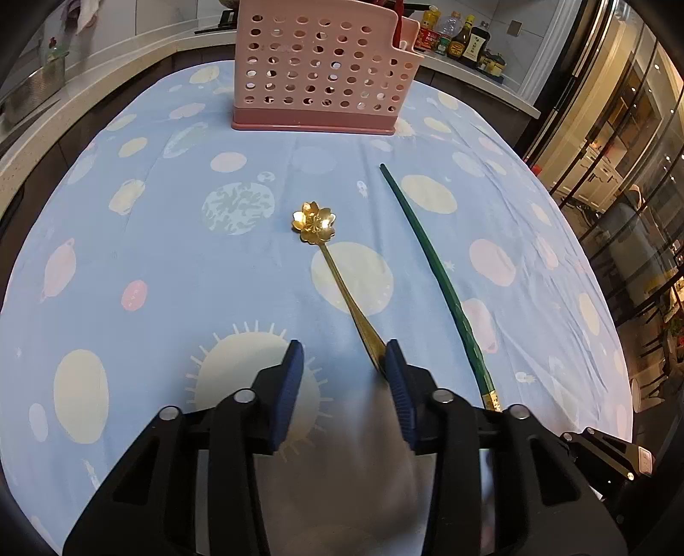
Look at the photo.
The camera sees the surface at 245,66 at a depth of 0.166 metres.
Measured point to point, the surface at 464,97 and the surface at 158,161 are 0.944 metres apart.
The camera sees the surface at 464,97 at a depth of 0.687 metres.
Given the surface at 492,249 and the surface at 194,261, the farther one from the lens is the surface at 492,249.
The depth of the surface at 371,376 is 0.125 metres.
